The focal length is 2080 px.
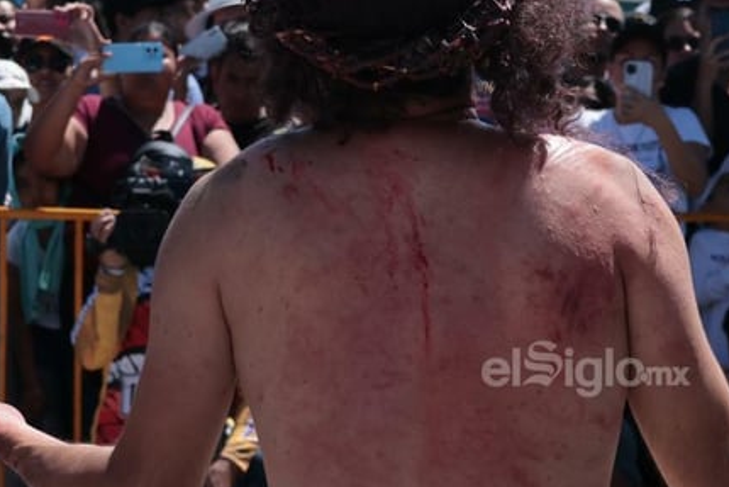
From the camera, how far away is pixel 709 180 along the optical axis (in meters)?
7.11

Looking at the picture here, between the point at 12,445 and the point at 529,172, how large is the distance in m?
0.75

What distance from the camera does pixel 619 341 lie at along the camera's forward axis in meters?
2.29

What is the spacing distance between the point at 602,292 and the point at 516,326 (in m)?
0.11

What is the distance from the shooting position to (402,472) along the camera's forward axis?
2.27 meters

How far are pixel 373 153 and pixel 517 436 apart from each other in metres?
0.35

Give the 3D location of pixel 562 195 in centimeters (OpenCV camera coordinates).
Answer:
(22, -5, 228)

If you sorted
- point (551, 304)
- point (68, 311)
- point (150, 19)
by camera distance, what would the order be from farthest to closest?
point (150, 19) > point (68, 311) > point (551, 304)

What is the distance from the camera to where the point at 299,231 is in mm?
2298

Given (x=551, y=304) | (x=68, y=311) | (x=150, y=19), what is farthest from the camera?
(x=150, y=19)

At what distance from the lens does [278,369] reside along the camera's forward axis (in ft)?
7.59

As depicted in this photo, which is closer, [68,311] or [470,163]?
[470,163]

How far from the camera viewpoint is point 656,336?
229 cm

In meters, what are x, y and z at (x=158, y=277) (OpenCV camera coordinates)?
(-0.23, 0.04, 2.35)

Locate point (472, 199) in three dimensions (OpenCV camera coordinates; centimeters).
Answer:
(12, -5, 228)

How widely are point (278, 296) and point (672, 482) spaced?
510mm

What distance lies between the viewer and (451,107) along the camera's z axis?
7.65 ft

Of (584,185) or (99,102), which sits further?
(99,102)

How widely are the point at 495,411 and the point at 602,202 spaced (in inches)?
10.2

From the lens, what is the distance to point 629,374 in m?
2.31

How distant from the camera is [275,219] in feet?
7.55

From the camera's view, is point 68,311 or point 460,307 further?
point 68,311

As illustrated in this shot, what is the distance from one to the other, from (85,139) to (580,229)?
4707mm
